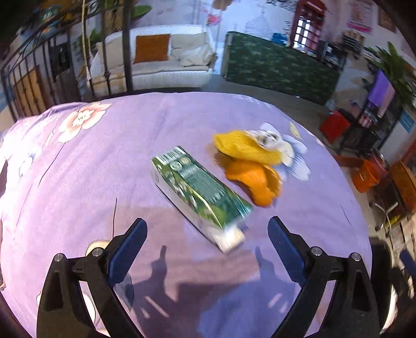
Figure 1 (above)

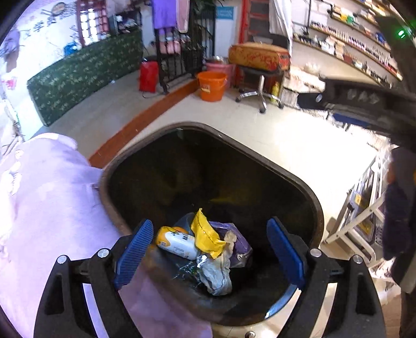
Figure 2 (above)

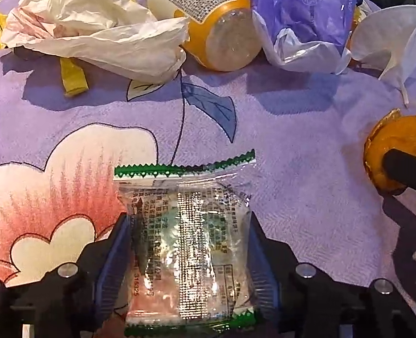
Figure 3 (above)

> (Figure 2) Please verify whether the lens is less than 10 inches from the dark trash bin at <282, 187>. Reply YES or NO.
YES.
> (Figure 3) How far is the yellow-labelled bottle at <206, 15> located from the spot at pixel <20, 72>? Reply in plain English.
The yellow-labelled bottle at <206, 15> and the spot at pixel <20, 72> are 6.0 inches apart.
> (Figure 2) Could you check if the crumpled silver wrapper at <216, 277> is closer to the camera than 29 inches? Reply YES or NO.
YES.
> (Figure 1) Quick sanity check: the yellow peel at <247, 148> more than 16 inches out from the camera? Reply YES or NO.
NO.
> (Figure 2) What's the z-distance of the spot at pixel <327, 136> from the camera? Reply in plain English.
The camera sees the spot at pixel <327, 136> at a depth of 49.6 inches.
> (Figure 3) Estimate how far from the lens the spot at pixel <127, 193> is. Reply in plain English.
Relative to the camera, the spot at pixel <127, 193> sits at a depth of 4.6 inches.
